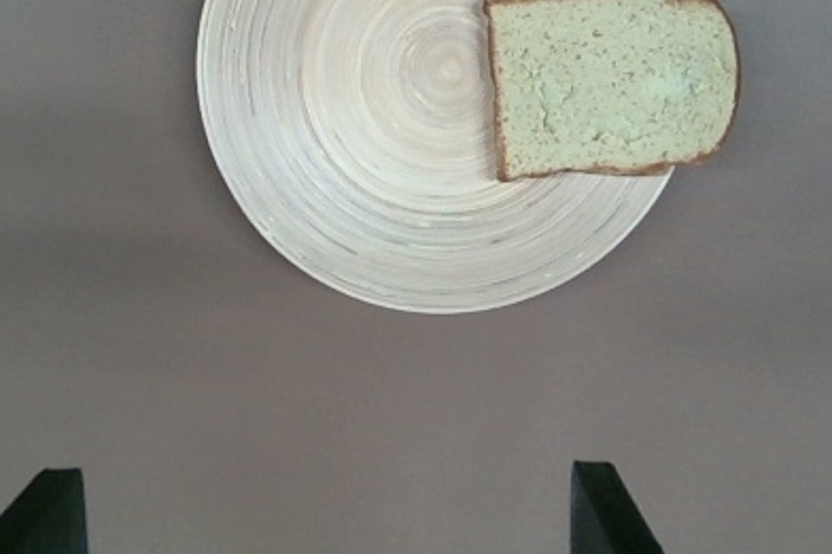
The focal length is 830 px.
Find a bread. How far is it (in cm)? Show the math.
Pixel: (616, 81)
Opposite edges: (494, 87), (738, 76)
Size in pixels = √((738 − 494)² + (87 − 76)²) = 244 px
Real size ≈ 14.0 cm
Distance from the camera = focal length × real size / size in pixels = 830 × 14.0 / 244 = 47.6 cm
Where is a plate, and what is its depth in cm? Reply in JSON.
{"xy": [342, 28], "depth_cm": 51.6}
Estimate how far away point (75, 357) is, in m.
0.576
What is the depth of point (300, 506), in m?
0.603
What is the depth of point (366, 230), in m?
0.530
